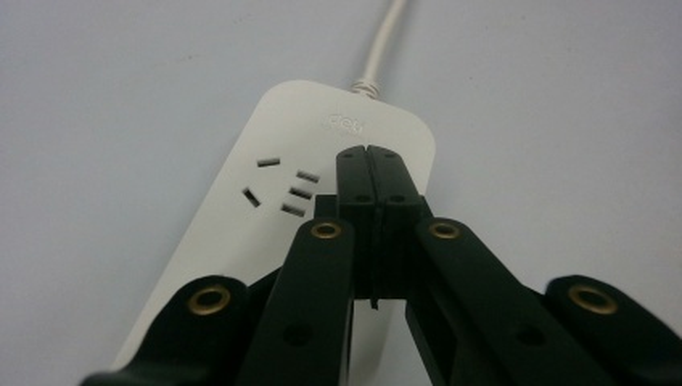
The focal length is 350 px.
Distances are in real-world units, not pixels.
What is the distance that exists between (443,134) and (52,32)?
213 millimetres

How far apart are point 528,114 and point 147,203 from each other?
0.605 ft

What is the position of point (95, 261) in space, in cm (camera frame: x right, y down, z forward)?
(-9.5, 2.6, 13.4)

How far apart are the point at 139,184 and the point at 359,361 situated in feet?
0.391

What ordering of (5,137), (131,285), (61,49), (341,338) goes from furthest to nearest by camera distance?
1. (61,49)
2. (5,137)
3. (131,285)
4. (341,338)

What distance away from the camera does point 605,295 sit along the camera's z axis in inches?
2.37

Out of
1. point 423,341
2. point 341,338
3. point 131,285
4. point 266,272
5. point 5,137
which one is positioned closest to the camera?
point 341,338

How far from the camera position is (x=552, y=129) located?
0.173 meters

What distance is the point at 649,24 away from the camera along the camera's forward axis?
211 mm

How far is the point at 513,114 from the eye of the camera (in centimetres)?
17.6

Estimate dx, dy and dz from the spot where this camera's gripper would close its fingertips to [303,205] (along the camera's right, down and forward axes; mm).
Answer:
(-17, 9, 9)

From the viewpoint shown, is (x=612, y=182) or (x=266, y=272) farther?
(x=612, y=182)

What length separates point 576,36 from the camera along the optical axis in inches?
8.02

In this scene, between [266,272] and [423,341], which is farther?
[266,272]

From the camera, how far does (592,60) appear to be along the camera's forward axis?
0.642ft

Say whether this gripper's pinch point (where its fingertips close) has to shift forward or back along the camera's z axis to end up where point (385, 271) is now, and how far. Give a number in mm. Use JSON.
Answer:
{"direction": "back", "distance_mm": 22}

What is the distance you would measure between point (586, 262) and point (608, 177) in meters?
0.047

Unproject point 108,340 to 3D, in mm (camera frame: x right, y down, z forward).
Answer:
(-82, 52, 122)

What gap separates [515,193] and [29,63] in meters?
0.246

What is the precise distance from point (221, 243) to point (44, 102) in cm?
13.3

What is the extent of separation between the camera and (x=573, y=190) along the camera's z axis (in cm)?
15.9

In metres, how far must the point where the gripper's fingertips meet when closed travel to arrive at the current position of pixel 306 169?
0.022

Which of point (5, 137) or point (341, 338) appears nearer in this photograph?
point (341, 338)

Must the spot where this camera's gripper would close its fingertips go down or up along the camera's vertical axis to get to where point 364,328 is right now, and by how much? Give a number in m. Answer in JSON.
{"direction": "down", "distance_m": 0.040}

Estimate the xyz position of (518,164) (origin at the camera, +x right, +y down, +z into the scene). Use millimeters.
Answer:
(83, -13, 163)

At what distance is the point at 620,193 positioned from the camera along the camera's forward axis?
0.159 m

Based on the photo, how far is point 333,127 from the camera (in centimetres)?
13.0
